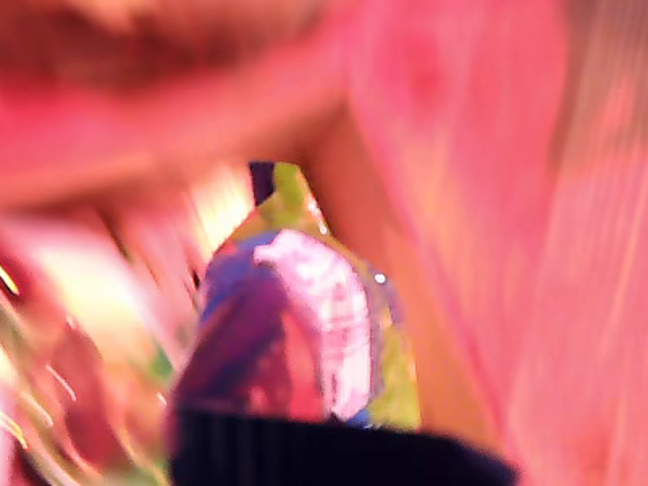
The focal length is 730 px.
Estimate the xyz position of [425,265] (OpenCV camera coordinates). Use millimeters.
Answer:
(39, 9, 285)

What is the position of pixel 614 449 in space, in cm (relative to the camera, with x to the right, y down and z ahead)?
(11.3, 8.1, 29.0)

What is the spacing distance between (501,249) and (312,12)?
4.69 inches

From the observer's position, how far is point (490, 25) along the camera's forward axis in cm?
31.0

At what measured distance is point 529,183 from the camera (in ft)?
0.989

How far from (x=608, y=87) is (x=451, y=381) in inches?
5.59

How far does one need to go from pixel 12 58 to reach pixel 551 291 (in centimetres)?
22.1

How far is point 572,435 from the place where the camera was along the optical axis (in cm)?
28.7

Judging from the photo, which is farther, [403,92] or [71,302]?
[403,92]

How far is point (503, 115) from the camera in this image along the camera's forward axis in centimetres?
30.4

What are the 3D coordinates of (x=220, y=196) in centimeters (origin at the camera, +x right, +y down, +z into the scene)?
(-3.3, -1.5, 23.6)

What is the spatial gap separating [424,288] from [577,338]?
2.59 inches

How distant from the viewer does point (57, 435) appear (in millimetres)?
190

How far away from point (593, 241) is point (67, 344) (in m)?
0.211

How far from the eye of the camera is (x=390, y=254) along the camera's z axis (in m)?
0.283

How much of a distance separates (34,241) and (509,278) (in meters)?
0.180

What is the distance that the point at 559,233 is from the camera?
0.988ft

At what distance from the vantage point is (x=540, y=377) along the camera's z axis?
0.288 m

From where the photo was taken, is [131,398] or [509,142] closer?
[131,398]

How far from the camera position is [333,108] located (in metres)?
0.287

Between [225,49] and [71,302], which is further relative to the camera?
[225,49]
